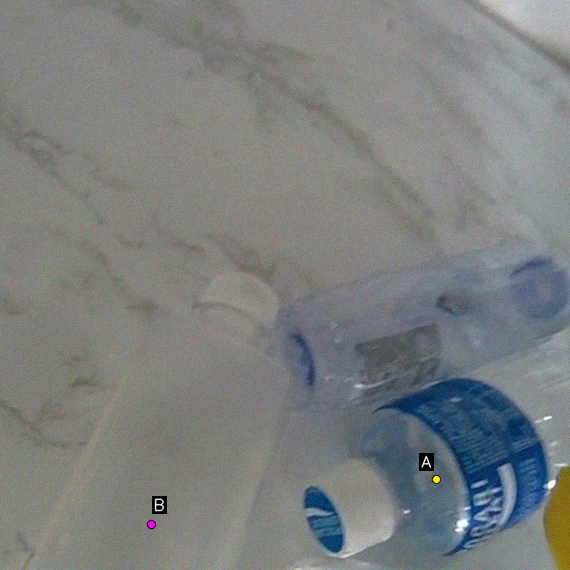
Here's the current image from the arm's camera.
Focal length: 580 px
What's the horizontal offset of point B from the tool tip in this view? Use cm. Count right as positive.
-4.0
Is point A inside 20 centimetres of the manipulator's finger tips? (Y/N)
Y
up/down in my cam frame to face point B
down
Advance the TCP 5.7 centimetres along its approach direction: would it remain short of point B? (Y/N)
Y
